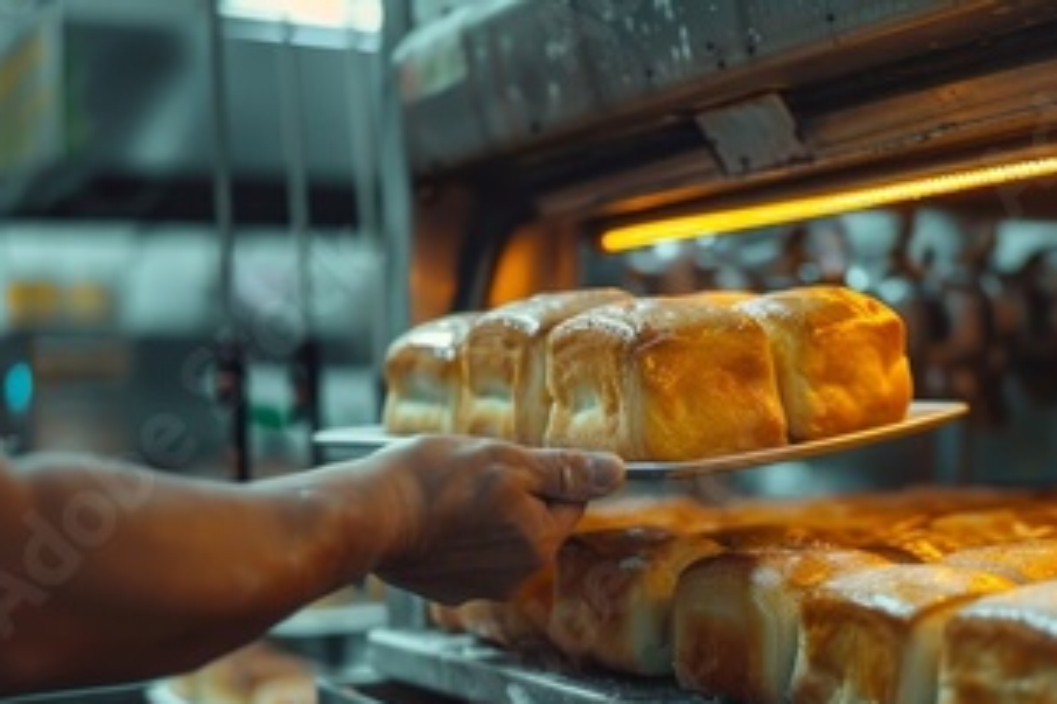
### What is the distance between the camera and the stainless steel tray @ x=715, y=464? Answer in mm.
1194 millimetres

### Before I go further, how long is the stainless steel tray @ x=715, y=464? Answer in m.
0.334 metres

